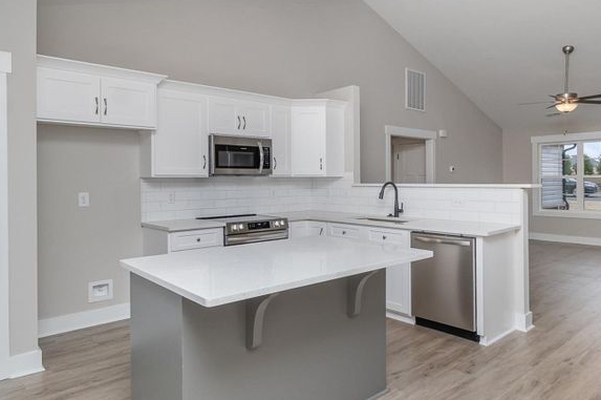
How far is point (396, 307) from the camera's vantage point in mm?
3930

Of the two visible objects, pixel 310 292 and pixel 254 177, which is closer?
pixel 310 292

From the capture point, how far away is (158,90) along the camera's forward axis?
4.06 m

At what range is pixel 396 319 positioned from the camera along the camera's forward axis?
13.0 ft

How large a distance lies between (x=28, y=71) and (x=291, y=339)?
2528mm

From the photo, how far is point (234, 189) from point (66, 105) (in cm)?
198

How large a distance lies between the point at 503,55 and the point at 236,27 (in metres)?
4.19

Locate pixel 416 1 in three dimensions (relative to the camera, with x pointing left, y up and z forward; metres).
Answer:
(-1.67, 2.83, 6.04)

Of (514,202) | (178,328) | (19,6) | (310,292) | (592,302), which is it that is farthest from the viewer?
(592,302)

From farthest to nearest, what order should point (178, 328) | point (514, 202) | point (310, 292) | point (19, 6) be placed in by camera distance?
point (514, 202) → point (19, 6) → point (310, 292) → point (178, 328)

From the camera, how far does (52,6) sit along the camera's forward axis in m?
3.82

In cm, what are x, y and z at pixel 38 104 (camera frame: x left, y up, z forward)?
(192, 71, 333)

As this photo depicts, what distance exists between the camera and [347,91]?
211 inches

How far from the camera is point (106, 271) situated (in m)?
4.11

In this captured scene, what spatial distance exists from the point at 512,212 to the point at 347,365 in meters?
2.12

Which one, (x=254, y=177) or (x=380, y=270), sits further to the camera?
(x=254, y=177)

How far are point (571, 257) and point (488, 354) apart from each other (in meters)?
4.62

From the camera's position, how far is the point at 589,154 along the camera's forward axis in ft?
26.2

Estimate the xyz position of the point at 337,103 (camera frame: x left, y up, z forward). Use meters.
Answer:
(-0.46, 1.18, 5.27)

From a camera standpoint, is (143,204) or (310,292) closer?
(310,292)

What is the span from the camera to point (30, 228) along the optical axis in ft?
10.2

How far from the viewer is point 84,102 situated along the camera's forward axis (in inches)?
140

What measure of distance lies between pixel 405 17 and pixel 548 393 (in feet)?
18.2
